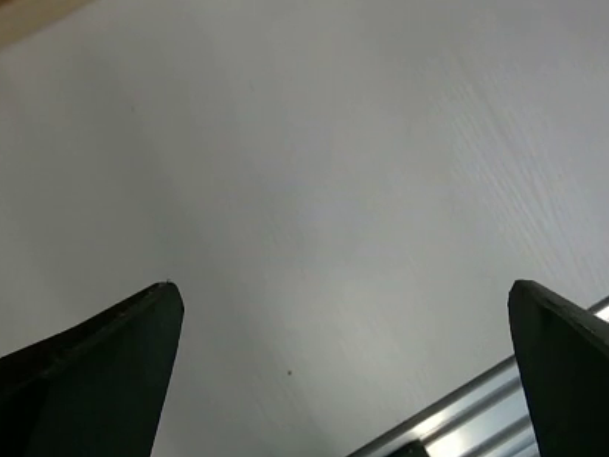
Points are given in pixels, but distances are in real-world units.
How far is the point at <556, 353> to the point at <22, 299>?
~39.2 cm

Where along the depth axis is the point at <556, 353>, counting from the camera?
~11.5 cm

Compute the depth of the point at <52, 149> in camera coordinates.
~41.0 cm

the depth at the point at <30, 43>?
~40.5 cm

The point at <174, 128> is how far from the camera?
~41.2 cm

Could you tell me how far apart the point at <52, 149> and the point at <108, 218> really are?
~6.1 cm

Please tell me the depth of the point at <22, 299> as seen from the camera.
~41.6 cm

